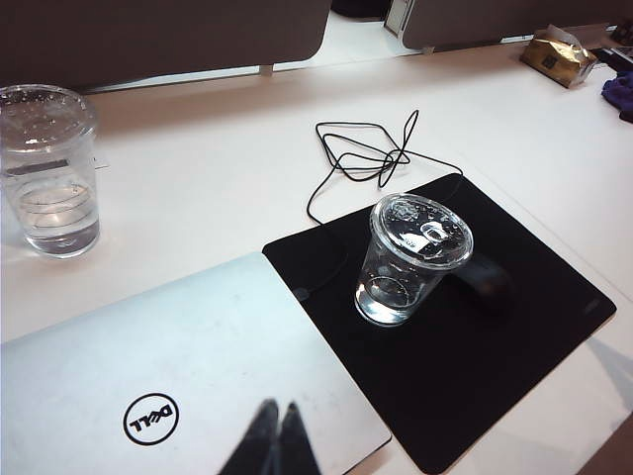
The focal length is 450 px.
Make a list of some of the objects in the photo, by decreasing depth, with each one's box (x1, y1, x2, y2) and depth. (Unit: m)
gold tissue pack: [520, 25, 597, 88], 1.011 m
black computer mouse: [452, 252, 516, 318], 0.506 m
black mouse pad: [263, 179, 616, 474], 0.444 m
clear plastic cup: [355, 194, 474, 327], 0.393 m
silver Dell laptop: [1, 253, 391, 475], 0.375 m
clear plastic cup: [0, 84, 99, 258], 0.359 m

